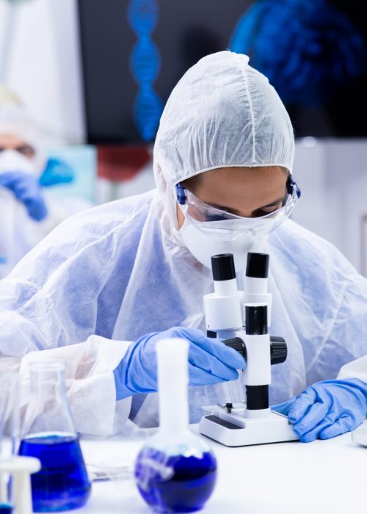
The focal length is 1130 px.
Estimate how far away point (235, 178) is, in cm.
173.6
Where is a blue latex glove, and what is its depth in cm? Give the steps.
Location: (199, 362)
Edge pixels: (114, 371), (238, 355)
Span in pixels = sqrt((238 - 114)^2 + (371 - 355)^2) = 125 px
True span: about 17.7 cm
Depth = focal length * true span / span in pixels = 1130 * 17.7 / 125 = 160.0 cm
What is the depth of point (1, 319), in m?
1.69
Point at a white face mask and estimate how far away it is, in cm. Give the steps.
Location: (223, 244)
Edge pixels: (183, 241), (264, 244)
Span in pixels = sqrt((264 - 183)^2 + (244 - 241)^2) = 81 px
True span: about 12.7 cm
Depth = focal length * true span / span in pixels = 1130 * 12.7 / 81 = 177.2 cm
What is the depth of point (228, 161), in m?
1.74
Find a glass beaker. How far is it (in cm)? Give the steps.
Location: (53, 443)
Edge pixels: (42, 362), (62, 509)
Span in pixels = sqrt((62 - 42)^2 + (509 - 362)^2) = 148 px
True span: about 17.4 cm
Depth = focal length * true span / span in pixels = 1130 * 17.4 / 148 = 132.9 cm
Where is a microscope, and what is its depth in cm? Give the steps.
Location: (255, 349)
Edge pixels: (231, 254), (252, 443)
Span in pixels = sqrt((252 - 231)^2 + (443 - 254)^2) = 190 px
True span: about 27.3 cm
Depth = focal length * true span / span in pixels = 1130 * 27.3 / 190 = 162.4 cm
